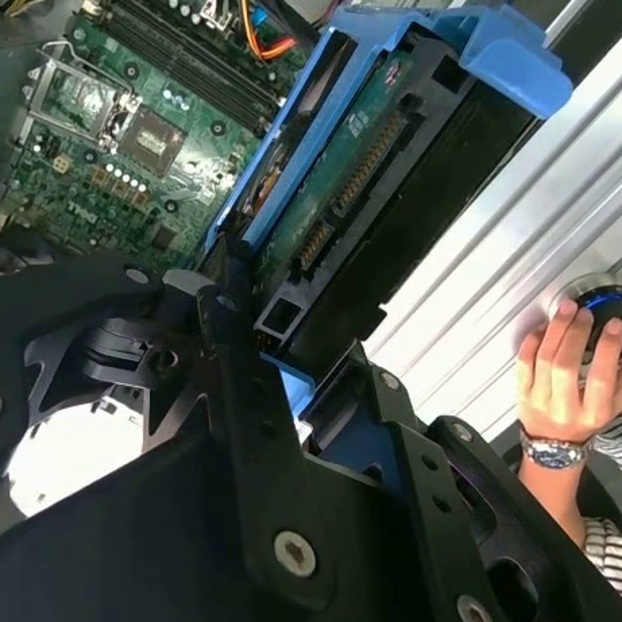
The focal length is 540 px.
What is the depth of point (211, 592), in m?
0.062
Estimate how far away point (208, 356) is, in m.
0.099
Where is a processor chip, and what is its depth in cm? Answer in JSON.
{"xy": [153, 142], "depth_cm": 41.7}
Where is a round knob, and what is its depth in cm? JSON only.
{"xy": [599, 293], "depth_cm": 45.5}
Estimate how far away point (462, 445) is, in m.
0.113
